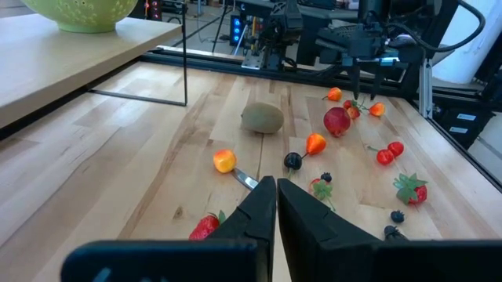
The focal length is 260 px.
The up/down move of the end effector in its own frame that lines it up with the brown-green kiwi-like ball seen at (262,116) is 4.6 cm down.
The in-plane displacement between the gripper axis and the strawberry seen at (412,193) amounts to 19.4 cm to the right and 11.6 cm down.
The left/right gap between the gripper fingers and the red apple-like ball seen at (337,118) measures 13.8 cm to the right.
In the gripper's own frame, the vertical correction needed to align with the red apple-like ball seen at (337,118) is 5.6 cm down.
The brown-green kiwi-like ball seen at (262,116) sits 31.9 cm from the gripper's fingertips.
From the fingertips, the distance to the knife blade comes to 22.4 cm.
